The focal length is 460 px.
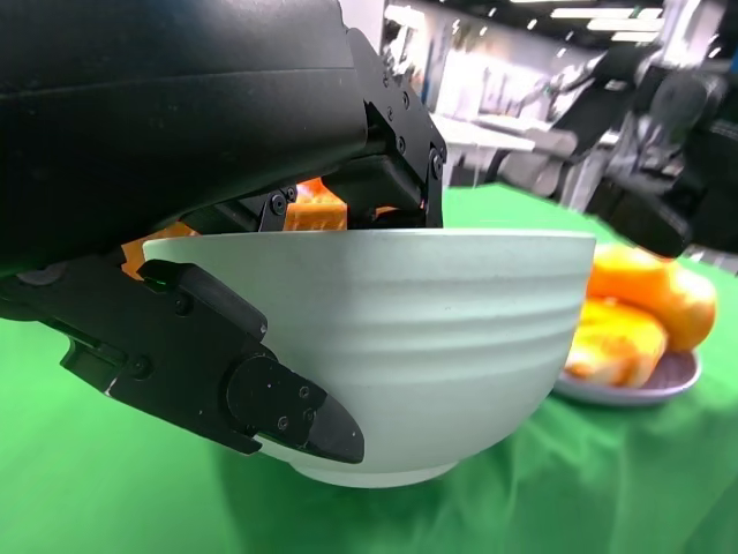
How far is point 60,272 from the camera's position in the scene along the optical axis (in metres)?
0.080

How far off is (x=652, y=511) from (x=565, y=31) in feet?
17.159

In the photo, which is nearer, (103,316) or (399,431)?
(103,316)

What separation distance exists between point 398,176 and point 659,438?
276 millimetres

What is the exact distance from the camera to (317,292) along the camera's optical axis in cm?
14.5

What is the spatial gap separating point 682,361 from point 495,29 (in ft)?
16.823

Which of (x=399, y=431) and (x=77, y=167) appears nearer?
(x=77, y=167)

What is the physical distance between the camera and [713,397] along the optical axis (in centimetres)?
35.3

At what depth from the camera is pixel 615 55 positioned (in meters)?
2.155

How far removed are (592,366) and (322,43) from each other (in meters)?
0.283

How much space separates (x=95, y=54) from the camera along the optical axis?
0.219 ft

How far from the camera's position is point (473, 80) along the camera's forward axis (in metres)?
4.860

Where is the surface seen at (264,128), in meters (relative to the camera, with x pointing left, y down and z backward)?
(0.021, -0.028, -0.086)

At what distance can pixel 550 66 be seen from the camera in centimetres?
462.1

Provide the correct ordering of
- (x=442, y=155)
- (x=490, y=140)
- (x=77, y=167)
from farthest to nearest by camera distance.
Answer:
1. (x=490, y=140)
2. (x=442, y=155)
3. (x=77, y=167)

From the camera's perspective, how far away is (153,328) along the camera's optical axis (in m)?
0.095

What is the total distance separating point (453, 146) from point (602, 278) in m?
1.012

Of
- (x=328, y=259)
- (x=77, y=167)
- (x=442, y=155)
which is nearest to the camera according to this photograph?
(x=77, y=167)

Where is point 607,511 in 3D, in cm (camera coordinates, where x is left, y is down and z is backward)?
(-12.4, 12.5, -24.0)

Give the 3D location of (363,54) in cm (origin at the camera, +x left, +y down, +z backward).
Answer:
(0.4, -6.2, -12.4)

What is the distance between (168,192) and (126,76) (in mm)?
19

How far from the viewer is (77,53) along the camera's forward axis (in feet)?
0.215

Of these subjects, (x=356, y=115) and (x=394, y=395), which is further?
(x=394, y=395)
